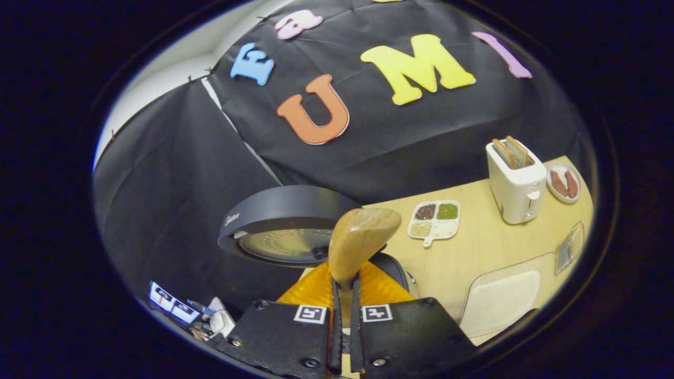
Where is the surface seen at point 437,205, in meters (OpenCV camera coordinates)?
(0.345, 0.048, 0.521)

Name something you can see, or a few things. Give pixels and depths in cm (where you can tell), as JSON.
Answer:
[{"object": "lid", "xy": [287, 226], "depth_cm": 13.8}, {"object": "clear rice tray", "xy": [500, 302]}, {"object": "plate", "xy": [564, 182]}, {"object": "table", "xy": [474, 247], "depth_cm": 32.2}, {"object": "wooden spoon", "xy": [363, 239], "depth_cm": 8.2}, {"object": "toaster", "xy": [515, 181]}]

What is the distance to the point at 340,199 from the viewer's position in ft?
0.523

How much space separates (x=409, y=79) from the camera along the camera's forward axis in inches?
17.75

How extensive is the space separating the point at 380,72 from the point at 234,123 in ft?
2.326

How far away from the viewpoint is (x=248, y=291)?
2.899 feet

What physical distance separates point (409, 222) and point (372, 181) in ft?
0.972

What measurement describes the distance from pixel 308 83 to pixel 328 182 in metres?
0.524

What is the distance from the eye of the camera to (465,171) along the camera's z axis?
22.33 inches

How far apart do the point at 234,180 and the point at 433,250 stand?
969 millimetres

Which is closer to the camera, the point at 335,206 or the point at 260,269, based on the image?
the point at 335,206

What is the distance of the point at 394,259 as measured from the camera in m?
0.265

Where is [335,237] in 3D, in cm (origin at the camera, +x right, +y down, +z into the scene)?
(-0.2, 2.8, 9.1)

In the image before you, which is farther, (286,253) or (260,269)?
(260,269)

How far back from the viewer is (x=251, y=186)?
0.822m

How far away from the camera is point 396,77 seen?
0.462m

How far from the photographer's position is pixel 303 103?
0.607 m

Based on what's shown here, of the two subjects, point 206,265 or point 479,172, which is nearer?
point 479,172
